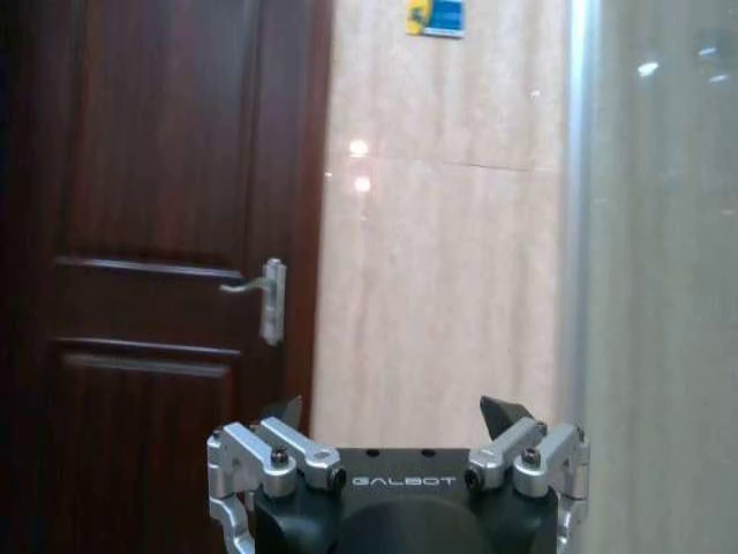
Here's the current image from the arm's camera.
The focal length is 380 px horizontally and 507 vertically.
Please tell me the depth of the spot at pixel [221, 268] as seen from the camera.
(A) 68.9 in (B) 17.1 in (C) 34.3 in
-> (C)
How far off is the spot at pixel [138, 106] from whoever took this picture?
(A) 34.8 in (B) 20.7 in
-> (A)
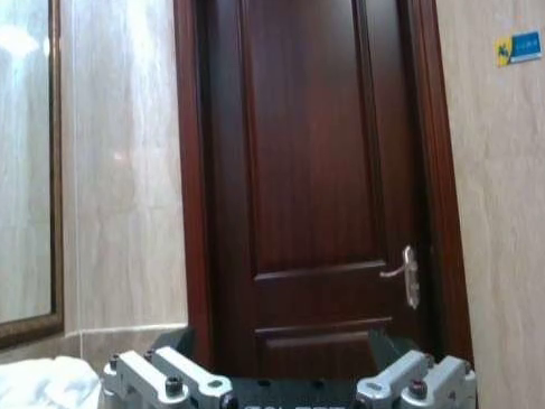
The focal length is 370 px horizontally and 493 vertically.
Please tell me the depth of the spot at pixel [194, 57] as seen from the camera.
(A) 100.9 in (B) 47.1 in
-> (B)
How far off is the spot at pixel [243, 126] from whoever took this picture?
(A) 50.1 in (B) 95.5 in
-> (A)
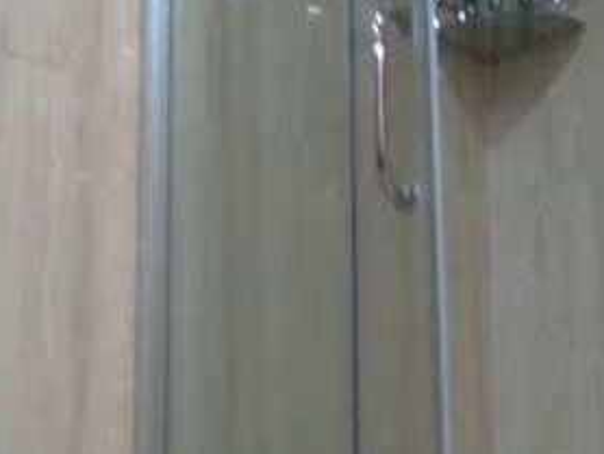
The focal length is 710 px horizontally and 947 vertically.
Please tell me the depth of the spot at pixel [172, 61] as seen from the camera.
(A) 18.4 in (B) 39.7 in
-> (B)
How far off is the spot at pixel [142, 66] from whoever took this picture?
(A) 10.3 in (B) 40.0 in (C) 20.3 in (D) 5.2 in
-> (B)
